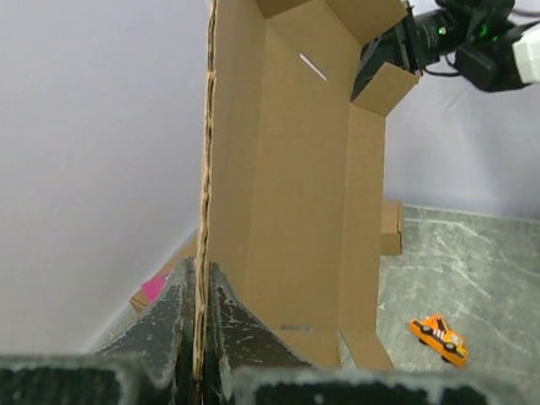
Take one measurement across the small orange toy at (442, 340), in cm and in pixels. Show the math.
True span ≈ 7.9 cm
Endpoints: (422, 319), (464, 363)
Apparent span = √((464 − 422)² + (363 − 319)²) = 61 px
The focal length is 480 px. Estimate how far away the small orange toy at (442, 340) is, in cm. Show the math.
Depth = focal length × true span / apparent span = 480 × 7.9 / 61 = 62.2 cm
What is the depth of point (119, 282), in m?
0.917
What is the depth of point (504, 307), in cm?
69.6
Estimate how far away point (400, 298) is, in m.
0.759
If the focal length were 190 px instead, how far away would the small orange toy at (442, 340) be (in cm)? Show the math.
Depth = focal length × true span / apparent span = 190 × 7.9 / 61 = 24.6 cm
